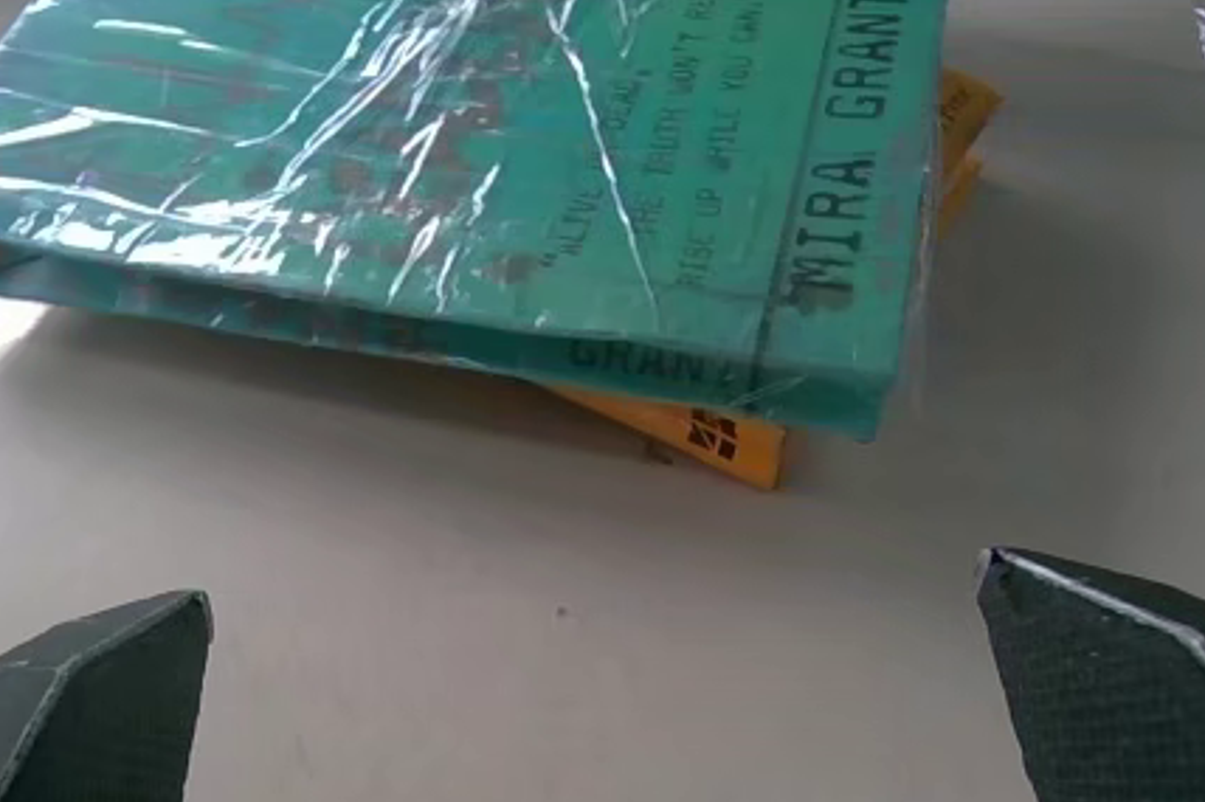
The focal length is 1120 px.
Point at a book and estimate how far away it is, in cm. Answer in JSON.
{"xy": [578, 139], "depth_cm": 23.9}
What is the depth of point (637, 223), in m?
0.227
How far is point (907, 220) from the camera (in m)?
0.221
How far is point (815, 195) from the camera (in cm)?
22.7
